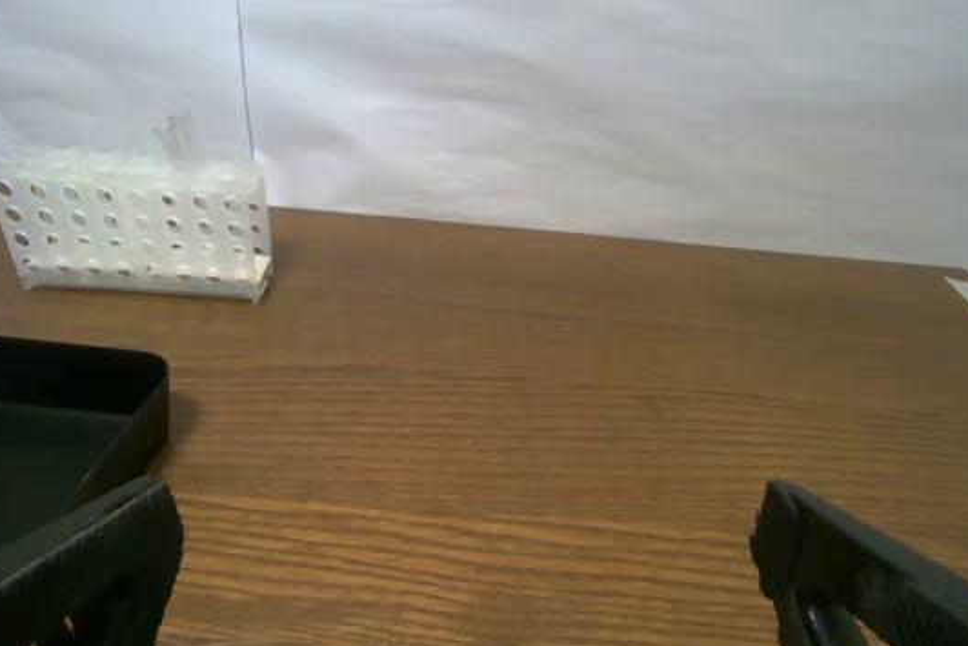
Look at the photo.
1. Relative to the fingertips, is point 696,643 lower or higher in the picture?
lower
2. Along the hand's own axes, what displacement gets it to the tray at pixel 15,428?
left by 25.4 cm, down by 12.9 cm, forward by 18.7 cm
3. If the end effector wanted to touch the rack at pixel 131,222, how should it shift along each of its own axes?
left by 24.7 cm, down by 5.9 cm, forward by 33.7 cm
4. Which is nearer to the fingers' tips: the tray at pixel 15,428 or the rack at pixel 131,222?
tray
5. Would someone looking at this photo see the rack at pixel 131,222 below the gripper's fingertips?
no
